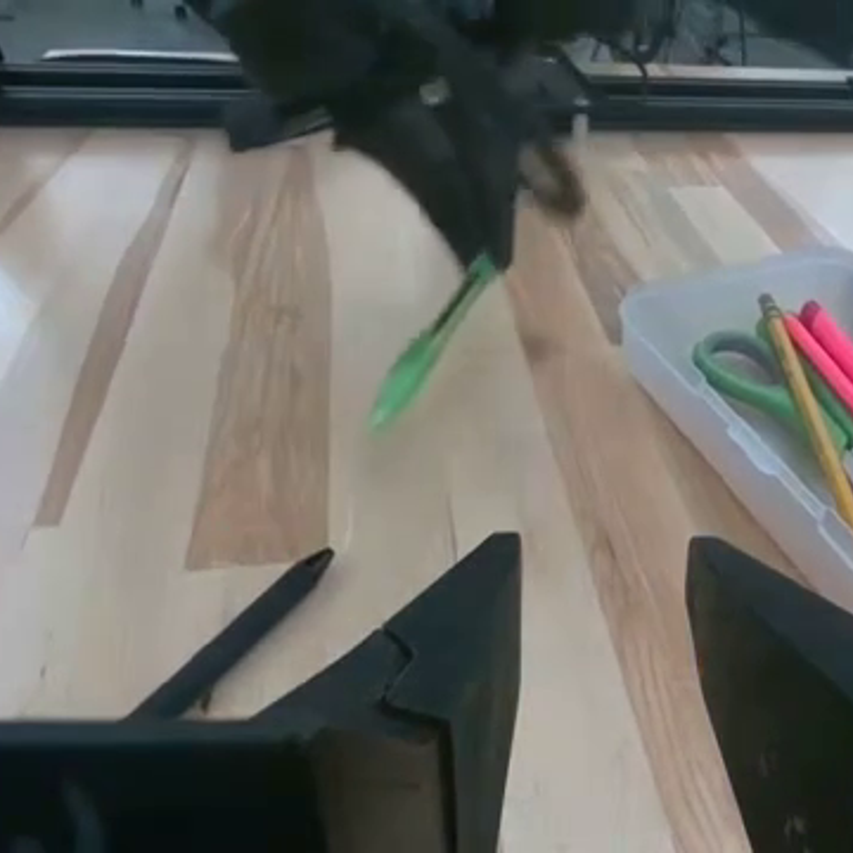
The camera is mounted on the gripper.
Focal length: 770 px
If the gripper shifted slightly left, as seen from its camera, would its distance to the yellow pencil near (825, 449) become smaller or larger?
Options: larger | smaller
larger
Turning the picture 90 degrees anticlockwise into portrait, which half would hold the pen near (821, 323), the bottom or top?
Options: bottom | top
top
